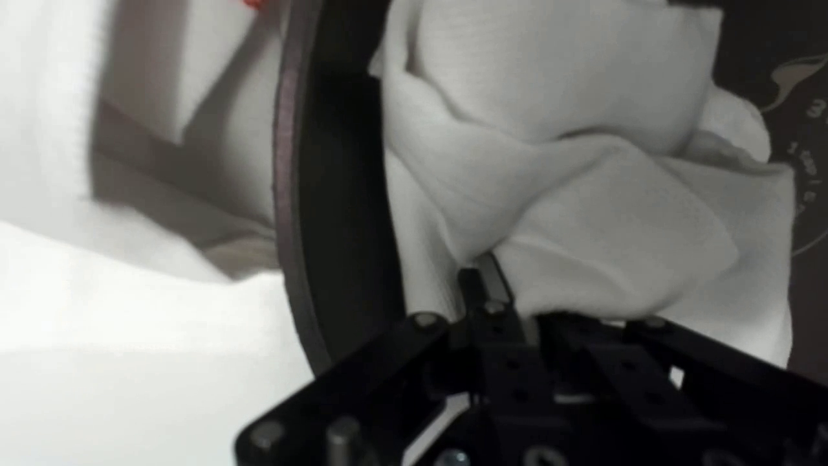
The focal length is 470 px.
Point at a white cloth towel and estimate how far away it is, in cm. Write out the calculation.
Pixel: (573, 144)
Edges: (387, 177), (791, 183)
Apparent size = sqrt((791 - 387)**2 + (183 - 177)**2) = 404 px
Physical size ~ 11.2 cm
Distance = focal length * physical size / apparent size = 470 * 11.2 / 404 = 13.0 cm
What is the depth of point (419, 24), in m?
0.129
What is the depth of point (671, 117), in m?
0.130
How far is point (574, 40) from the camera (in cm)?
12.3
